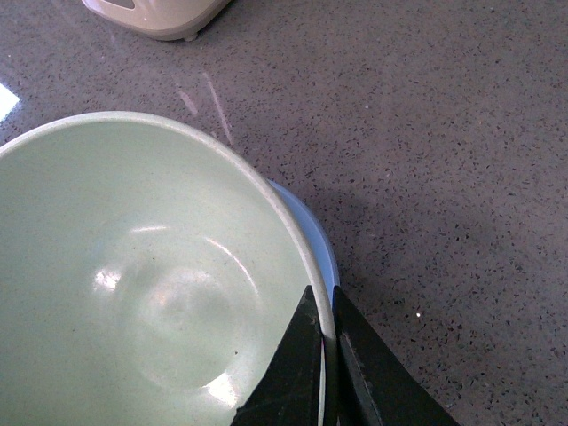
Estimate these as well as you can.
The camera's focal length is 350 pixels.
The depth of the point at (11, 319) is thirteen centimetres.
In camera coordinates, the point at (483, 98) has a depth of twenty-six centimetres.
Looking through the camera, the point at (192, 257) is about fourteen centimetres away.
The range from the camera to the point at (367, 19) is thirty centimetres.
